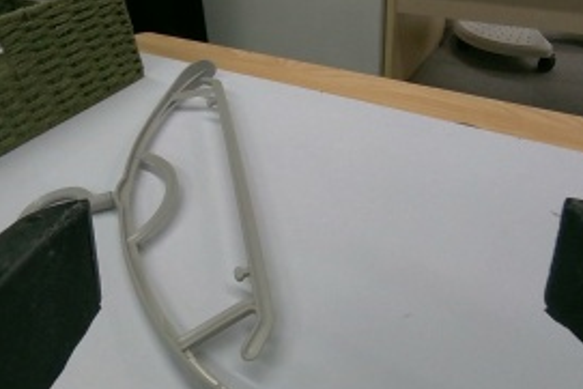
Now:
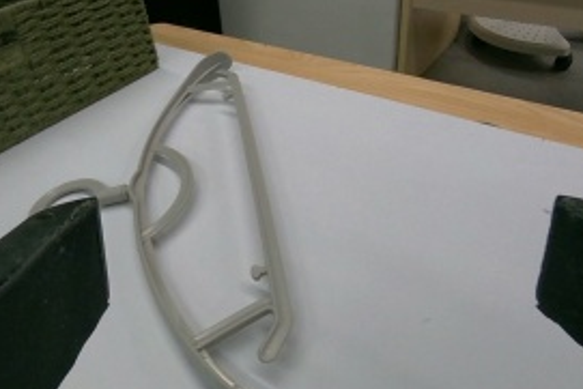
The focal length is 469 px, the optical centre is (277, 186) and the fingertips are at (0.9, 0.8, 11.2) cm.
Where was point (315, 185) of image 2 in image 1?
[298, 188]
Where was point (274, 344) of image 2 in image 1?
[256, 343]
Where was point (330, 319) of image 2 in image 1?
[315, 318]
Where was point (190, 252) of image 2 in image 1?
[175, 256]
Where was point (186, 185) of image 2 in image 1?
[170, 191]
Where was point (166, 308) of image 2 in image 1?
[151, 310]
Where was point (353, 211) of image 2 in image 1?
[336, 213]
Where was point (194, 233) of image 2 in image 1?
[179, 237]
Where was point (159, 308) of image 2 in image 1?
[145, 311]
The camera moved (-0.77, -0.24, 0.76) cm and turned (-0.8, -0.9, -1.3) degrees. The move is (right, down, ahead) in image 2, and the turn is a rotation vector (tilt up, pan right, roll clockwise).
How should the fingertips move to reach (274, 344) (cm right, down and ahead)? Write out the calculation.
In image 1: (256, 343)
Lens distortion: small
Corrected for the turn = (256, 343) rotated by (0.8, 0.9, 1.3) degrees = (260, 335)
Shift in x = 260 - 274 = -14 px
Pixels from centre = 260 - 277 = -17 px
Depth = (focal length * move right - pixels from centre * move ahead) / shift = (469 * (-0.77) - (-17) * 0.76) / (-14) = (-361.13 - (-12.92)) / (-14) = -348.21 / (-14) = 24.9 cm
Right of the camera = (x - centre x) * depth / focal length = (274 - 277) * 24.9 / 469 = -0.2 cm
Down from the camera = (y - centre y) * depth / focal length = (344 - 186) * 24.9 / 469 = 8.4 cm
From the fingertips = (right, down, depth) - fingertips = (-0.2, 8.4, 24.9) - (0.9, 0.8, 11.2) = (-1.1, 7.6, 13.7) cm
If I closed now, would that point be between the fingertips? no
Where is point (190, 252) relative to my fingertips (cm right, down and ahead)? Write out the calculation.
In image 1: (175, 256)
Lens distortion: small
Corrected for the turn = (175, 256) rotated by (0.8, 0.9, 1.3) degrees = (181, 247)
Shift in x = 181 - 190 = -9 px, too small to triangulate
Depth ≈ 32.3 cm
Right of the camera = (x - centre x) * depth / focal length = (190 - 277) * 32.3 / 469 = -6.0 cm
Down from the camera = (y - centre y) * depth / focal length = (252 - 186) * 32.3 / 469 = 4.5 cm
From the fingertips = (right, down, depth) - fingertips = (-6.0, 4.5, 32.3) - (0.9, 0.8, 11.2) = (-6.9, 3.7, 21.1) cm
If I closed now, would that point be between the fingertips? no
